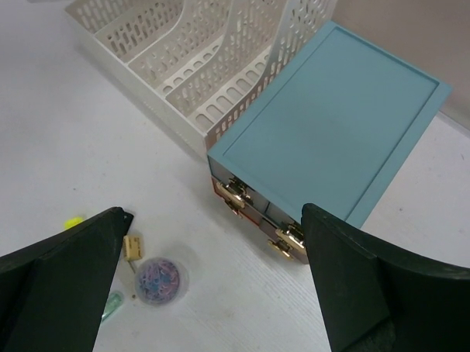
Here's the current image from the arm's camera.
How much farther forward along the gripper's axis is the drawer box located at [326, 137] than the fingertips? (in centimeters)
15.0
left or right to line up w/ the drawer box?
right
